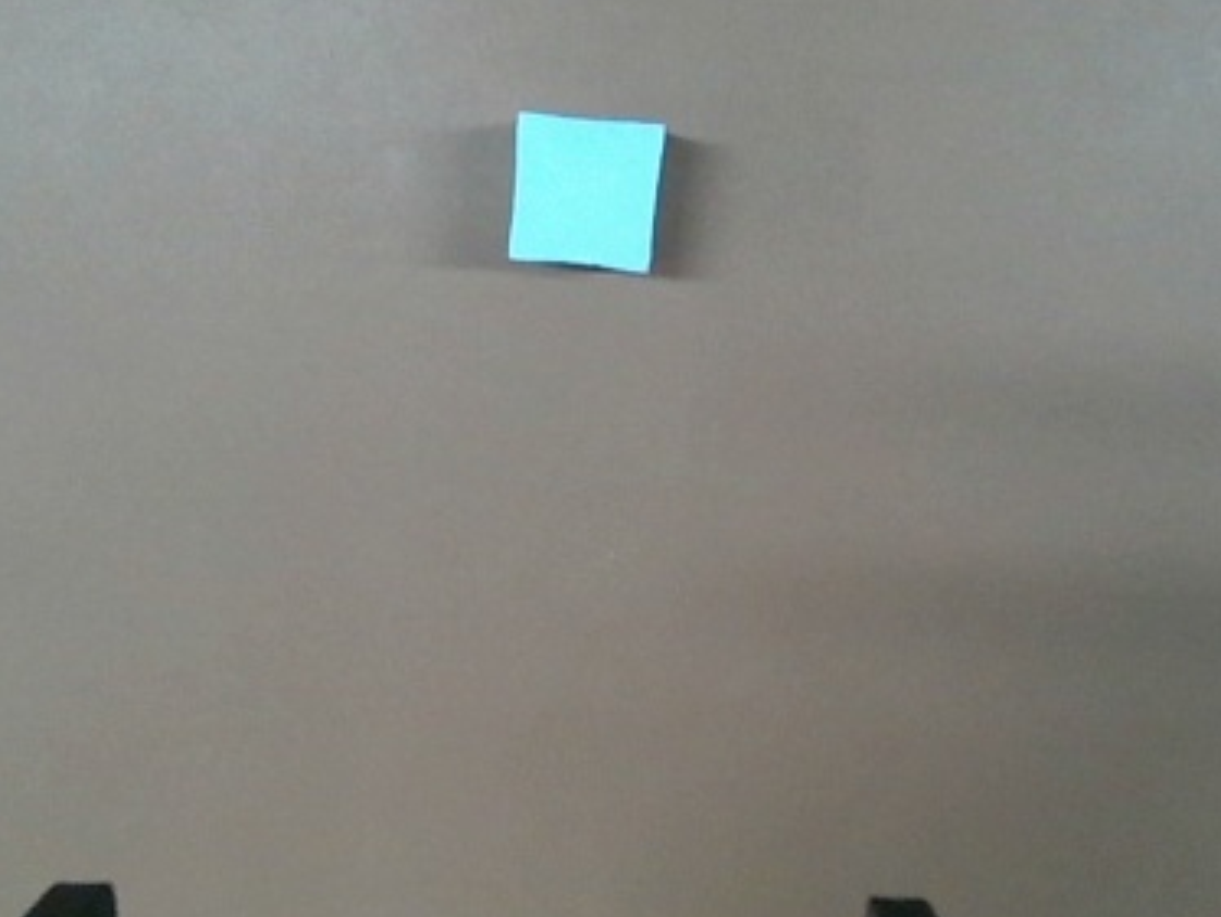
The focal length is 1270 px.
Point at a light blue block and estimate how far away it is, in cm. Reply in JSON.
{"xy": [586, 168], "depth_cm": 51.9}
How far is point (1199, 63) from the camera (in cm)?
54.7
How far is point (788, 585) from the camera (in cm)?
61.1
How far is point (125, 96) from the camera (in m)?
0.578
